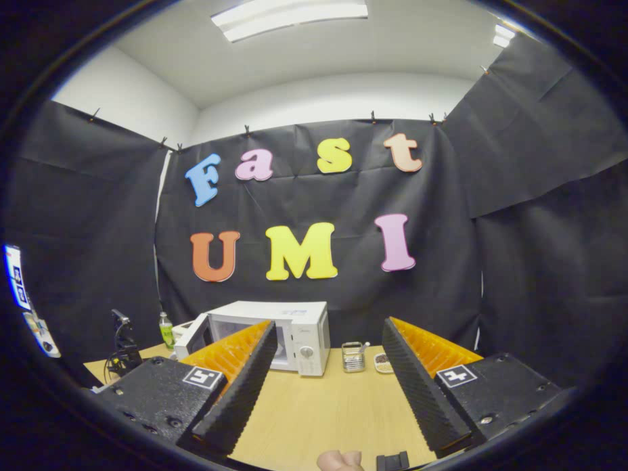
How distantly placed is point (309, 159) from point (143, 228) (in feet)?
3.708

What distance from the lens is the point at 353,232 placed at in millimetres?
900

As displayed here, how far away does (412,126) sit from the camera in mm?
924

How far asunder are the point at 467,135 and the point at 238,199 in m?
1.210

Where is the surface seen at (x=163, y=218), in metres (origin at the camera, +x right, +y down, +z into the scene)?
(-0.946, -0.120, 1.101)

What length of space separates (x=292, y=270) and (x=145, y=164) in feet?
4.272

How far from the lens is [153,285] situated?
1042 mm

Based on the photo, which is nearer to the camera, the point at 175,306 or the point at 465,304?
the point at 465,304

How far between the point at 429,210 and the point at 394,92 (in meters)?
1.069

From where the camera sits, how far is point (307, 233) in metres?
0.936

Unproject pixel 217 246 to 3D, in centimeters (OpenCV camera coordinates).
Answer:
(-50.5, 6.5, 104.1)

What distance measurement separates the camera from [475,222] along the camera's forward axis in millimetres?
777

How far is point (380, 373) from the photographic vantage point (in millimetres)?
519

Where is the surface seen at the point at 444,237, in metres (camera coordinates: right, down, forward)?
(0.570, 0.007, 0.815)

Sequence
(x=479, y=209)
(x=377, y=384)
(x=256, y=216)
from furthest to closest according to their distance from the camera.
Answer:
(x=256, y=216) > (x=479, y=209) > (x=377, y=384)

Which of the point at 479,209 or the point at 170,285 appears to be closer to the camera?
the point at 479,209

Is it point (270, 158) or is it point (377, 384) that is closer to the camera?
point (377, 384)

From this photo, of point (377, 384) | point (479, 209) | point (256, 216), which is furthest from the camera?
point (256, 216)

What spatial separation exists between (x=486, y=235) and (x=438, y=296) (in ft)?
1.222

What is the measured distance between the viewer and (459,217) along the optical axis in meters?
0.804

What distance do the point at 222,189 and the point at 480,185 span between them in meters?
1.284

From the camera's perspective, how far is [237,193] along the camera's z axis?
106.3cm

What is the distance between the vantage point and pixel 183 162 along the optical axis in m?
1.137
